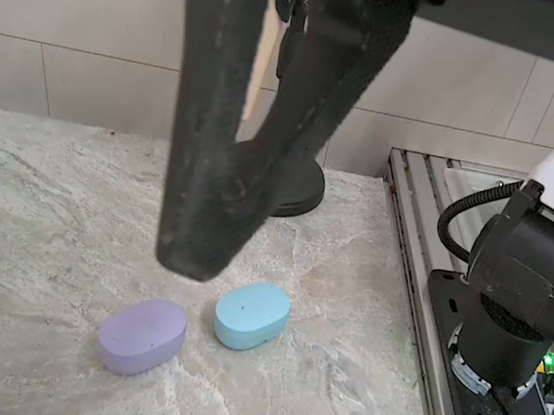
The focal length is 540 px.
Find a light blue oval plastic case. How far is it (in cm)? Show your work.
Location: (251, 315)
Edge pixels: (214, 330), (290, 301)
Span in the image = sqrt((290 - 214)^2 + (330 - 301)^2) = 81 px
Physical span ≈ 6.0 cm
Distance from the camera = focal length * physical span / span in the image = 540 * 6.0 / 81 = 40.0 cm
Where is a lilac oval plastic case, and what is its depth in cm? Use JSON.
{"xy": [141, 335], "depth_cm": 37.2}
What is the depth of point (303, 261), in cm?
49.9
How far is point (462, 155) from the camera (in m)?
0.699
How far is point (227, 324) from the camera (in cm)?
39.7
